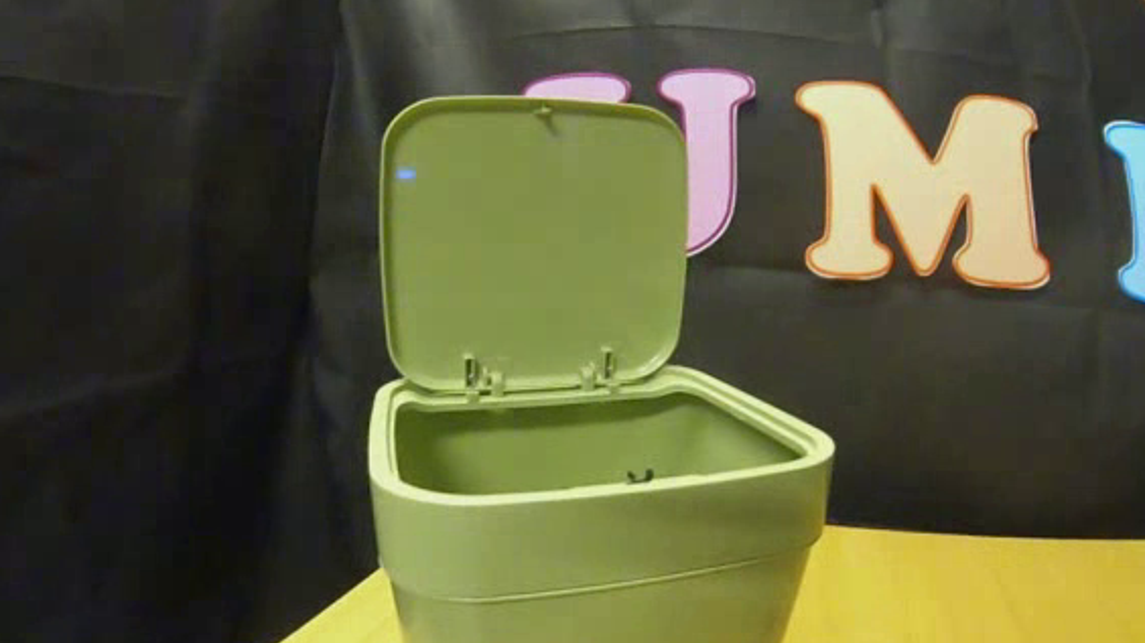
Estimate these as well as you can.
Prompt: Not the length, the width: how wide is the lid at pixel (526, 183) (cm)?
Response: 17.6 cm

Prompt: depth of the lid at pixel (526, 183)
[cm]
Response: The camera is 33.7 cm from the lid at pixel (526, 183).

